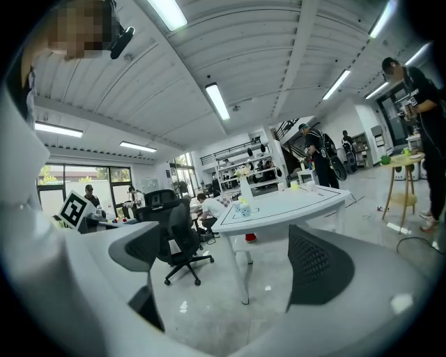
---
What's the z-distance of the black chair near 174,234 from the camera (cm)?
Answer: approximately 87cm
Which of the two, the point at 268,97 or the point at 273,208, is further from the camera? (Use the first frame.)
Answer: the point at 268,97
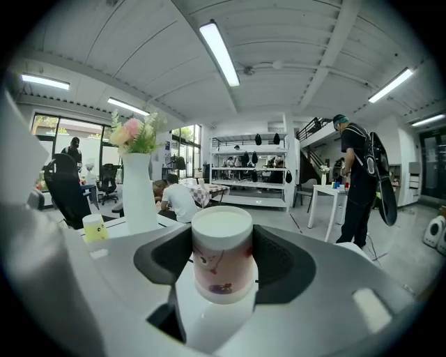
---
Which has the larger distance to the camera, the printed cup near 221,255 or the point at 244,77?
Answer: the point at 244,77
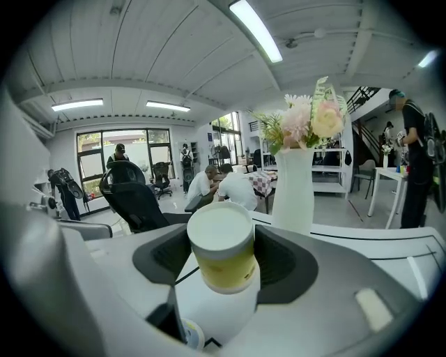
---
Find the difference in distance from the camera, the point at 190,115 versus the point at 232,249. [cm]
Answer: approximately 383cm
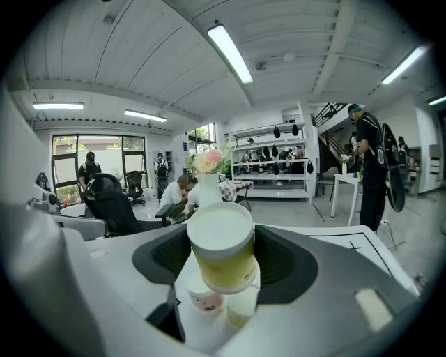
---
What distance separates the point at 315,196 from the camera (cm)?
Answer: approximately 226cm
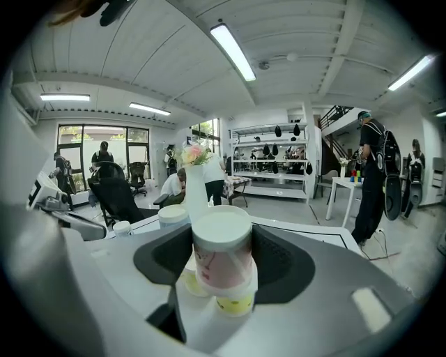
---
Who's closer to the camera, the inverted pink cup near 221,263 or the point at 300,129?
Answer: the inverted pink cup near 221,263
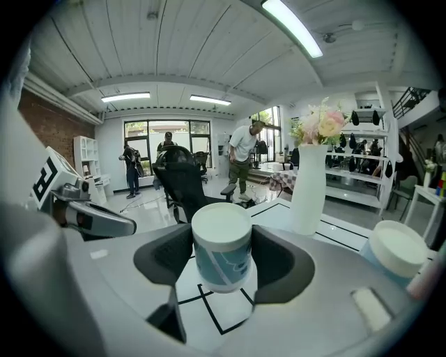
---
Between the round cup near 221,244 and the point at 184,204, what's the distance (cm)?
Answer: approximately 81cm
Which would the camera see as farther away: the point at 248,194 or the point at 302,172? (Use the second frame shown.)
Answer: the point at 302,172
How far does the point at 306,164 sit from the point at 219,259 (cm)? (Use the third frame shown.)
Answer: approximately 19cm
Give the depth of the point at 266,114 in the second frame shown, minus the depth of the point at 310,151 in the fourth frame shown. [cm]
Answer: 68cm
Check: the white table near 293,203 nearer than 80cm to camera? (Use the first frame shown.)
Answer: yes
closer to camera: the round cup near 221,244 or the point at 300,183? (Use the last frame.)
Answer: the round cup near 221,244
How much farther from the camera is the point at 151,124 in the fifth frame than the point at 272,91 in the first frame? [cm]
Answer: 149cm
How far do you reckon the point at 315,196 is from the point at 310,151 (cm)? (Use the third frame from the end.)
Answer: approximately 119cm
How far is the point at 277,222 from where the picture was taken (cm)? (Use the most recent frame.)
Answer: approximately 30cm
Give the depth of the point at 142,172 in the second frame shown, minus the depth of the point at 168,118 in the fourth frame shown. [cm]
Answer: -308cm
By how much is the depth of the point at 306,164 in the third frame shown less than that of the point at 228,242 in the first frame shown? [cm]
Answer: 41cm
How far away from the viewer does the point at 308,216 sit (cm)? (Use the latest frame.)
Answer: approximately 22cm
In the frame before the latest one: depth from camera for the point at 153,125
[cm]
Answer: approximately 374cm
